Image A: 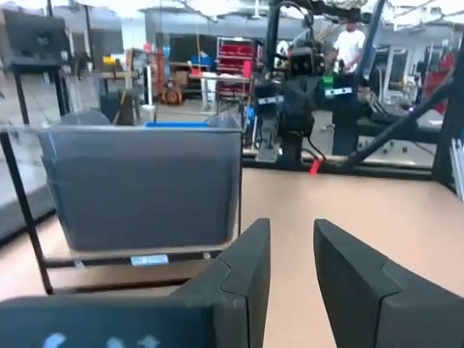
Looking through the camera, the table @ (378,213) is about 0.576 m away.
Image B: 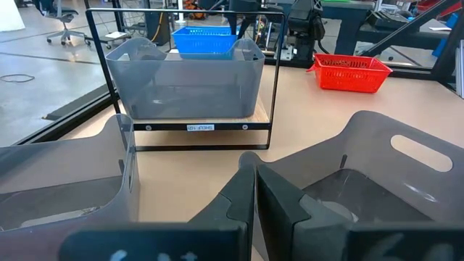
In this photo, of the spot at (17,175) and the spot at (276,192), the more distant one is the spot at (17,175).
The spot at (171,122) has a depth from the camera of 0.310 m.
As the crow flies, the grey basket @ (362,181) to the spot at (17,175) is 0.413 m.
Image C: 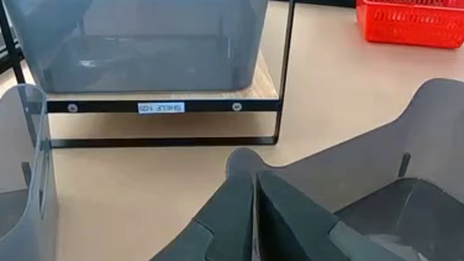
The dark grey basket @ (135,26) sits 0.281 m from the camera.
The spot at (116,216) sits 0.270 m from the camera.
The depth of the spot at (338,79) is 0.450 m.
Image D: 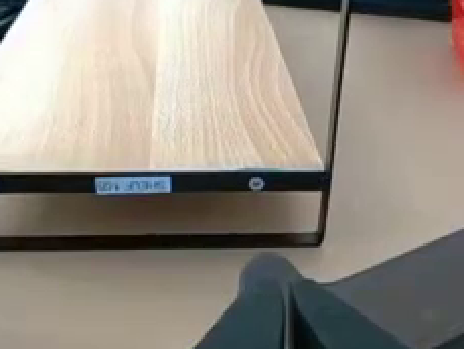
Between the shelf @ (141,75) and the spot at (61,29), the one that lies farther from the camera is the spot at (61,29).
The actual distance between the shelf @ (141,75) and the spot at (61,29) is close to 0.104 m.
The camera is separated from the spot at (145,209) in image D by 0.366 m.
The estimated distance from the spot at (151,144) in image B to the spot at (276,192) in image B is 0.304 m.
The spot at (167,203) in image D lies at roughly 0.372 m from the camera.
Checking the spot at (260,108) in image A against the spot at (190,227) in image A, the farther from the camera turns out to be the spot at (260,108) in image A.
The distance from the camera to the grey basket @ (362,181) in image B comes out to 0.294 m.
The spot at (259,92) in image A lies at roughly 0.599 m from the camera.
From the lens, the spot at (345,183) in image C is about 0.291 m away.
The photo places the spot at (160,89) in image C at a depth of 0.314 m.
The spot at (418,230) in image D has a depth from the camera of 0.359 m.
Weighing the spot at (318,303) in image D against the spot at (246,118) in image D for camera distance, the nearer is the spot at (318,303) in image D.
